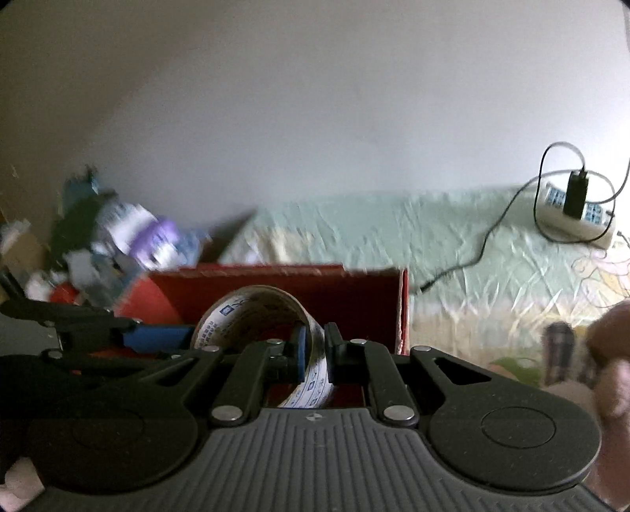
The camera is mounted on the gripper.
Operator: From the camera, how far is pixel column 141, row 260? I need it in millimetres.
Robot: 540 mm
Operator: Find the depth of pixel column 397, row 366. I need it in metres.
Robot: 0.086 m
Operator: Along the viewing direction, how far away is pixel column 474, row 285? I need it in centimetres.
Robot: 32.7 cm
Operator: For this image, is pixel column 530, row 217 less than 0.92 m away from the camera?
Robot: yes
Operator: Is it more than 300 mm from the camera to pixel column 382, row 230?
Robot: yes
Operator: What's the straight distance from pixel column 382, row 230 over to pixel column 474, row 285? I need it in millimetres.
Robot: 188 mm
